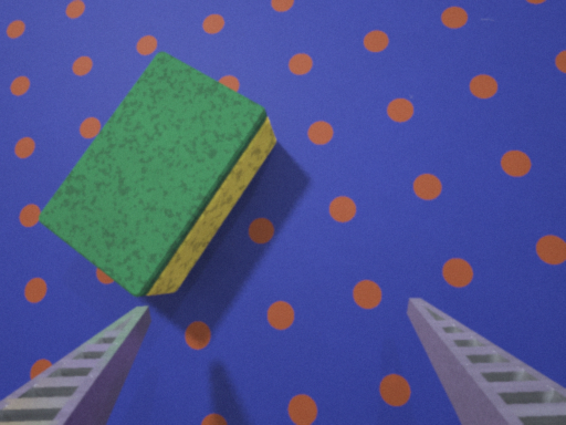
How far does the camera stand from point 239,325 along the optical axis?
5.74 inches

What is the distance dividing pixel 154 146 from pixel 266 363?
103mm

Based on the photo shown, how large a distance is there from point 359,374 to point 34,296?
0.160 metres

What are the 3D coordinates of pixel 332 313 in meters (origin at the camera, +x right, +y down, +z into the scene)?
(0.021, 0.044, 0.142)

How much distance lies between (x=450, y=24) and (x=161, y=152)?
15.0 centimetres

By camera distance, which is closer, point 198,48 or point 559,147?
point 559,147

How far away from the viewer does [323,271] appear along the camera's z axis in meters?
0.146

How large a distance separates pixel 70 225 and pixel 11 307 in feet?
0.237

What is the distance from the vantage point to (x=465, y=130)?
0.489 feet

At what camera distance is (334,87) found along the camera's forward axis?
6.35 inches

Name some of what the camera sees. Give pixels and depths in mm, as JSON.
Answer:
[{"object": "sponge", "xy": [160, 177], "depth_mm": 129}]

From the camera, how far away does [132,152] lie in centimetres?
13.3

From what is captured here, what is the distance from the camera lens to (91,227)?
129 millimetres

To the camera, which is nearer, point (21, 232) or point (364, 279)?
point (364, 279)

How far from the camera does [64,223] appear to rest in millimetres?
131

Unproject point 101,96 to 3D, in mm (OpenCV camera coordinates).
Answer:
(-100, -63, 178)

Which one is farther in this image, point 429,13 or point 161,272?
point 429,13

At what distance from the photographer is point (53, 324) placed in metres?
0.157
